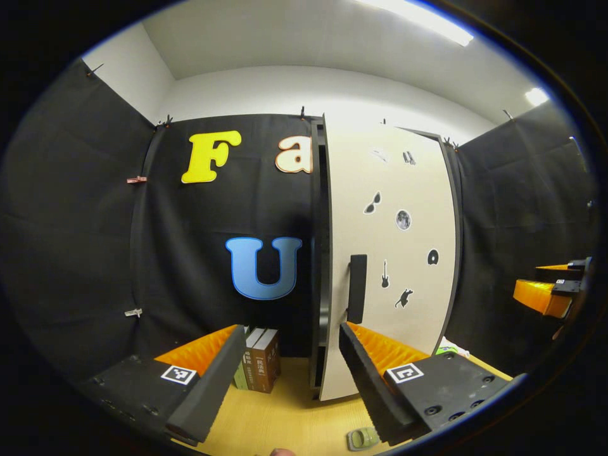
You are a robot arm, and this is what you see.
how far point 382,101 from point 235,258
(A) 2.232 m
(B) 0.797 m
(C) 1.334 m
(C)
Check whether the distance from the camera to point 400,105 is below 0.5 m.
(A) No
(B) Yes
(A)
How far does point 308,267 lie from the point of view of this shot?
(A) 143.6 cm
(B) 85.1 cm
(B)
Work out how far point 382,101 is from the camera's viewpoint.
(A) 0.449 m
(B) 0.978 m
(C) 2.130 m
(B)
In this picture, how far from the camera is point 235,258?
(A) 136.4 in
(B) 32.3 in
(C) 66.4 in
(B)
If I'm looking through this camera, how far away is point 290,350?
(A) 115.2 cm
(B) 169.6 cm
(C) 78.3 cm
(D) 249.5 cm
(C)
